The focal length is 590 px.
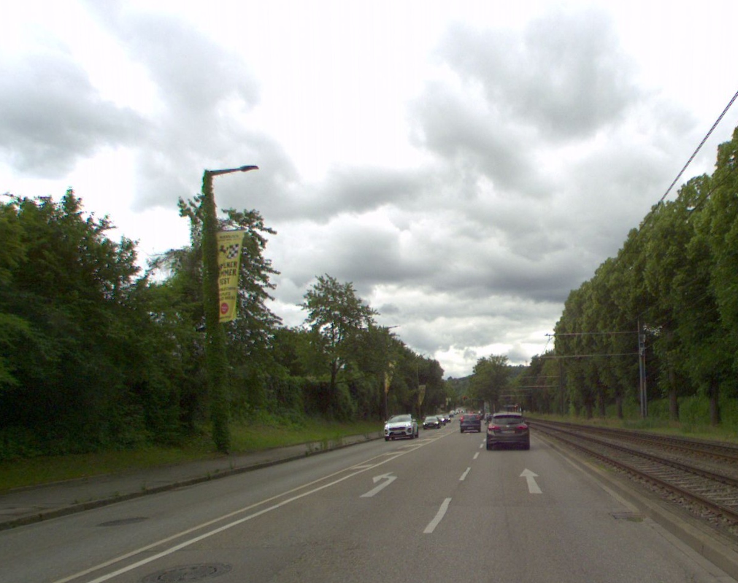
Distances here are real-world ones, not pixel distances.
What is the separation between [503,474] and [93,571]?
944cm

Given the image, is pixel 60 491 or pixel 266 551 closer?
pixel 266 551

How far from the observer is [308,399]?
49080 millimetres

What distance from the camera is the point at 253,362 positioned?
2617 cm

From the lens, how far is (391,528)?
7.65 m

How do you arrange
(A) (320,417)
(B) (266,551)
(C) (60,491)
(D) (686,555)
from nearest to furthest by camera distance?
1. (D) (686,555)
2. (B) (266,551)
3. (C) (60,491)
4. (A) (320,417)

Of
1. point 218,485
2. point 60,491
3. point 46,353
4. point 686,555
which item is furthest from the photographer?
point 46,353

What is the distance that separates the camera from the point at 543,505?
8.96 meters

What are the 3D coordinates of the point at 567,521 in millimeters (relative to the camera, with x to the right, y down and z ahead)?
(2700, 3071, 7472)

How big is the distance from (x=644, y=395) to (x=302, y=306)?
27998 mm

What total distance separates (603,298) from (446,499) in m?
41.8

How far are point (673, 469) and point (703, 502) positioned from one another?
20.7 ft

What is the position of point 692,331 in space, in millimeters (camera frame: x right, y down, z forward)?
(18502, 1906, 31393)

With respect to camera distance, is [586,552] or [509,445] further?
[509,445]

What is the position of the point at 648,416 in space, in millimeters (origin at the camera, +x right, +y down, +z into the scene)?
(22888, 9751, 44607)

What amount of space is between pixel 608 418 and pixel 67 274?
4951 cm

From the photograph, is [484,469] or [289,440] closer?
[484,469]

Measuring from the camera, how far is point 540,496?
9727mm

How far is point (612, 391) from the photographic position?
53623 mm

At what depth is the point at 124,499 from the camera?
13484 mm

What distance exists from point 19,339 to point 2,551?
9.20m

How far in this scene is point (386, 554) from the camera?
6.30 m

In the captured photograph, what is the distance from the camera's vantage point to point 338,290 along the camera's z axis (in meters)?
51.7
